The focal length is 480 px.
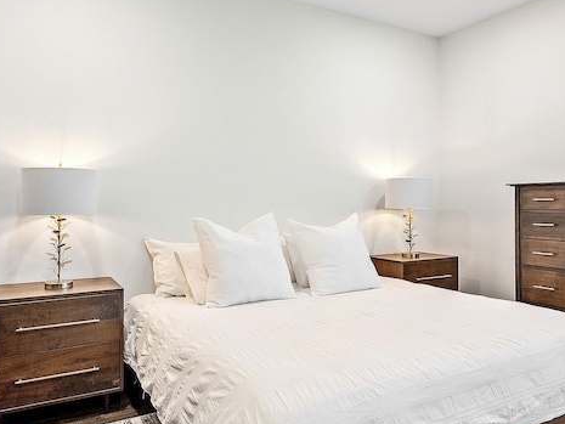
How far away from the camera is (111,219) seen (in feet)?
10.7

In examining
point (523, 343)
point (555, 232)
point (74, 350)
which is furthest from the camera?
point (555, 232)

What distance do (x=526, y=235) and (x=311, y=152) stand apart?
1.78 m

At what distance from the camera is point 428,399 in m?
1.57

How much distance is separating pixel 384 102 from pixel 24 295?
3246 millimetres

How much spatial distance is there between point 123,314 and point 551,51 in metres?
3.69

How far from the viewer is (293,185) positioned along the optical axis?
3895 millimetres

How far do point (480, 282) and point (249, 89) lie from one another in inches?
106

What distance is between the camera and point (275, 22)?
3846 millimetres

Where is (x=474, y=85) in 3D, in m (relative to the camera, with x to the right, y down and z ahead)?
(1.77, -1.16, 4.41)

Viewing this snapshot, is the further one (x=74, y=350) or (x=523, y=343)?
(x=74, y=350)

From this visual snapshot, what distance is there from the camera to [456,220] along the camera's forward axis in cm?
459

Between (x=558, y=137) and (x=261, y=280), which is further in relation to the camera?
(x=558, y=137)

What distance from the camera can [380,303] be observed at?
2.71 m

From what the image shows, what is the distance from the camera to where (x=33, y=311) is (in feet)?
8.40

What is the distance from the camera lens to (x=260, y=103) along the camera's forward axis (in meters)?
3.76

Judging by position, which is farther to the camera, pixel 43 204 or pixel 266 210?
pixel 266 210

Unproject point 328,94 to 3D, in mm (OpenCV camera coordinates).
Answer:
(393, -983, 4091)

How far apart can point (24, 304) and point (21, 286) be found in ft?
1.38

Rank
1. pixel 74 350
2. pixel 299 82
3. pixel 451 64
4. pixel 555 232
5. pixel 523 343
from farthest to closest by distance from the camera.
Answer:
pixel 451 64 > pixel 299 82 > pixel 555 232 > pixel 74 350 > pixel 523 343

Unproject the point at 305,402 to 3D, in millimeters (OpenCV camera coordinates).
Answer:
(70, 579, 1428)

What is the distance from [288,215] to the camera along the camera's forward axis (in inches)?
152

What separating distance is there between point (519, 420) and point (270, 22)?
3.22m
